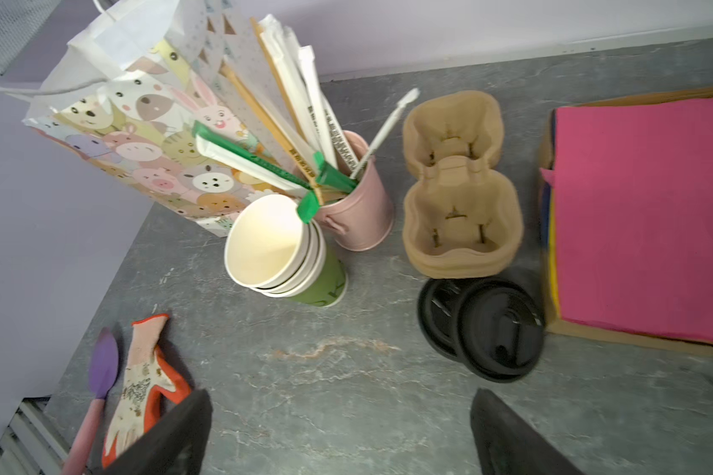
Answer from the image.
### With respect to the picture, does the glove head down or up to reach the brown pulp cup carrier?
up

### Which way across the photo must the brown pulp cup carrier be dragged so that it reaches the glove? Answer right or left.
left

